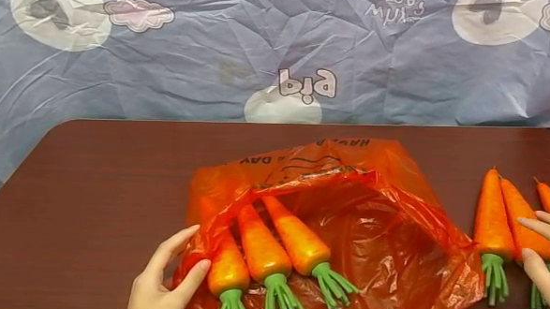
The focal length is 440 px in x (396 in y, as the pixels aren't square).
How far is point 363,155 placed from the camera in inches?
21.38

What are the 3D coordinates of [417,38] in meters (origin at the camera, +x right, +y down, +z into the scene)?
(0.215, -0.195, 0.638)

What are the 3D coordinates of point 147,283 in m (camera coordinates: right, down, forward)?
(-0.119, 0.136, 0.456)

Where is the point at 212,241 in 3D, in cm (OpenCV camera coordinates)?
(-6.3, 10.1, 48.7)

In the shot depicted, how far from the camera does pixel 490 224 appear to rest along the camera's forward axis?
0.490m

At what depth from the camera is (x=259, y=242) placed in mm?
512

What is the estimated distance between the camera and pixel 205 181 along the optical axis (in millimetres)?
573

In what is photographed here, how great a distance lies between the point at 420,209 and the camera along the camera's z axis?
1.505ft

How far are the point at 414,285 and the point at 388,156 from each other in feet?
0.551

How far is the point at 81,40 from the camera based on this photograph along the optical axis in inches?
27.24

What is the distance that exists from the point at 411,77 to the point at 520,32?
0.177 metres

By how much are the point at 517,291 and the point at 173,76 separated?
1.944 ft

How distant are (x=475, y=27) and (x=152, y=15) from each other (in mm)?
478

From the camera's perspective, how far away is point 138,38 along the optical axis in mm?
686

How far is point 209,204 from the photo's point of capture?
552 millimetres

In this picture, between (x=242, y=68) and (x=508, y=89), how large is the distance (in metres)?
0.428

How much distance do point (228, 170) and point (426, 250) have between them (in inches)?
10.46

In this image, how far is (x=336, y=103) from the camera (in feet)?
2.467
